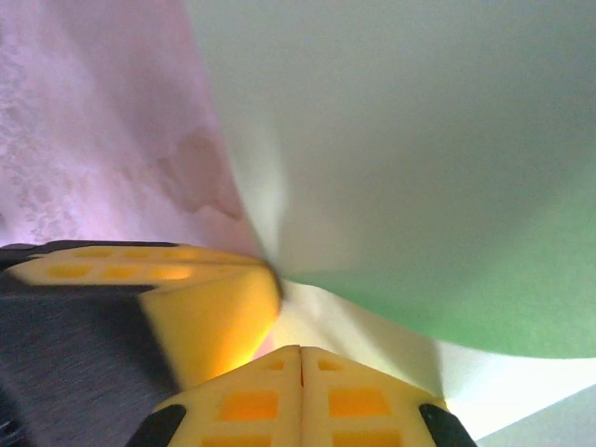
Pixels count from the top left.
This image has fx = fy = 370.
Measure how far the spot at <353, 145> and the paper at <419, 168> are from each other. In centimeters, please.
1.5 centimetres
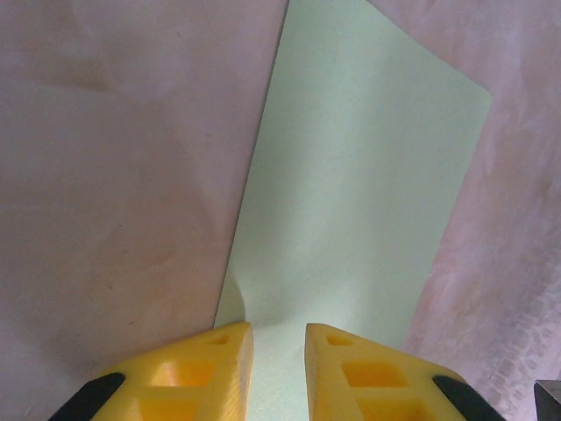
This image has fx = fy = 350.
Measure how far the spot at <255, 139> and the paper at <351, 175> are from each other.
[1] 1.9 centimetres
[2] 3.4 centimetres
[2] 3.4 centimetres
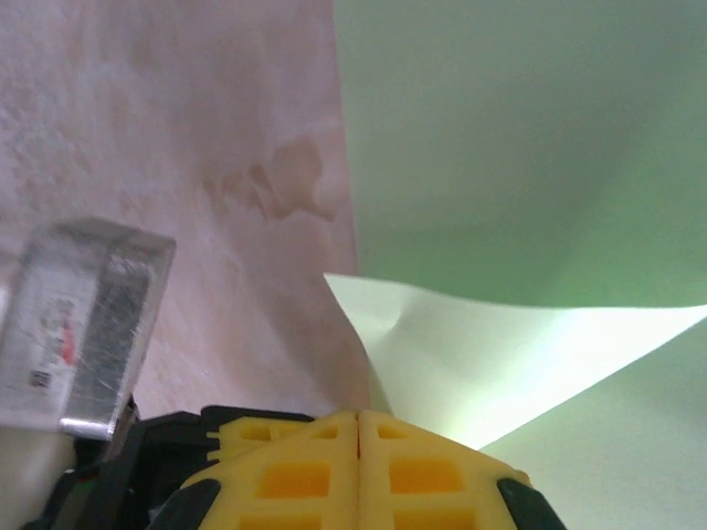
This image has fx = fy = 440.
Measure how far the sheet at <519, 144> and the spot at <380, 30> are from each other.
[1] 25.6 centimetres
[2] 14.8 centimetres
[3] 8.6 centimetres
[4] 5.0 centimetres
[4] 5.0 centimetres
